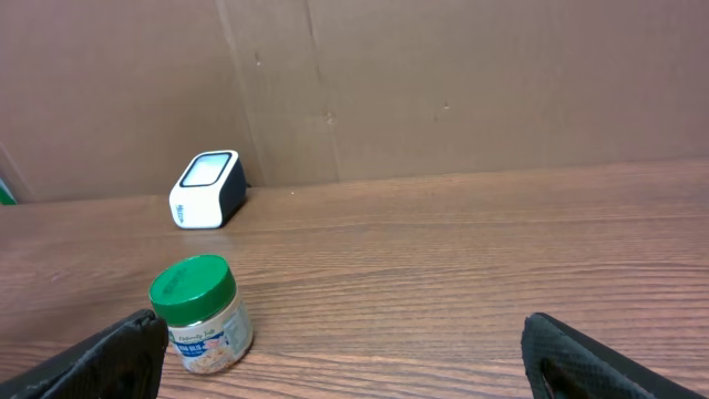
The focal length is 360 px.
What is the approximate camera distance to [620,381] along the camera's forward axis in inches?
2.46

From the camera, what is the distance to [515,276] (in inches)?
14.38

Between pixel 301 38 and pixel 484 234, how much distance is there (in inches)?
15.74

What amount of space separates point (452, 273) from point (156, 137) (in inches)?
24.29

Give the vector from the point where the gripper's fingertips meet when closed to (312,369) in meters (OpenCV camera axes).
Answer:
(-0.032, 0.110, 0.207)

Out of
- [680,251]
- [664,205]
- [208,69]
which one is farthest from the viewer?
[208,69]

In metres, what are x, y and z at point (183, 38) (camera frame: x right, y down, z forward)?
(-0.281, -0.268, 0.598)

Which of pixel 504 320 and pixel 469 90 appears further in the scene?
pixel 469 90

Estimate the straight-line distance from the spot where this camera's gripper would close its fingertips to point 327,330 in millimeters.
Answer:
262

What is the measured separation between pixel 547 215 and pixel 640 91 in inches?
9.65

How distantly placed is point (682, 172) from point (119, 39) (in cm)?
91.5

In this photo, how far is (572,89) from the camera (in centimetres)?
52.3

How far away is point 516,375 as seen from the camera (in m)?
0.270

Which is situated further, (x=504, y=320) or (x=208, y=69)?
(x=208, y=69)

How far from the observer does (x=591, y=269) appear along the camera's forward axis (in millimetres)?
357

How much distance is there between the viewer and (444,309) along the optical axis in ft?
1.115

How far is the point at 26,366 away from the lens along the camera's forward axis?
35.8 centimetres

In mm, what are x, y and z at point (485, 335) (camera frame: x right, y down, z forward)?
(115, 118, 307)

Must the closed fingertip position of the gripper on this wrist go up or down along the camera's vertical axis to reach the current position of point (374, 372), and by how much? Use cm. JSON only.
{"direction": "down", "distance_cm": 10.7}

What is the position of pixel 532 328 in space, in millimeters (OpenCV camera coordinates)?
(46, 33, 91)

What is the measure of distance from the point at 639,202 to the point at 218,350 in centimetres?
51.3

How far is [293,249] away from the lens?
475 millimetres

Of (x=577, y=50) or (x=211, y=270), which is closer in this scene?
(x=211, y=270)

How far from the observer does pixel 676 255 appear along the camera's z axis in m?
0.356

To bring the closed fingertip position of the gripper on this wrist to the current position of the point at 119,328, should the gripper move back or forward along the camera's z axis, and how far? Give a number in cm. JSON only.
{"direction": "back", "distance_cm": 1.8}

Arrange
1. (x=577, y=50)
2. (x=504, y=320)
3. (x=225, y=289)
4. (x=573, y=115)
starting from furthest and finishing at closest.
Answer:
(x=573, y=115)
(x=577, y=50)
(x=504, y=320)
(x=225, y=289)

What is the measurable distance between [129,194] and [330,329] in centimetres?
66.0
